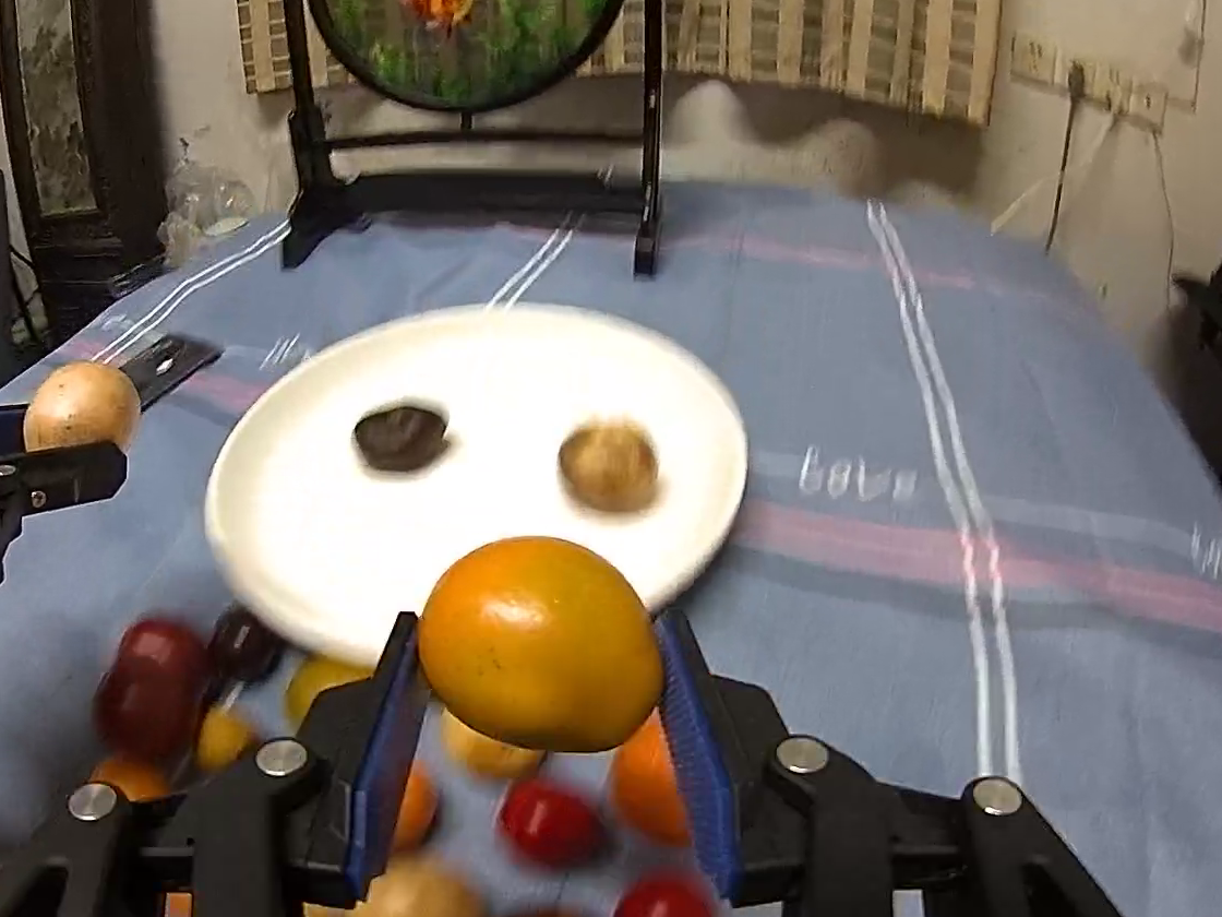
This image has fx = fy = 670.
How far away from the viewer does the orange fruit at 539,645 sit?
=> 9.6cm
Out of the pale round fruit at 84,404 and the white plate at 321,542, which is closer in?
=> the pale round fruit
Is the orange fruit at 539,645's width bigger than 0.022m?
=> yes
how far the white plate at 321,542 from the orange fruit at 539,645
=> 23.0cm
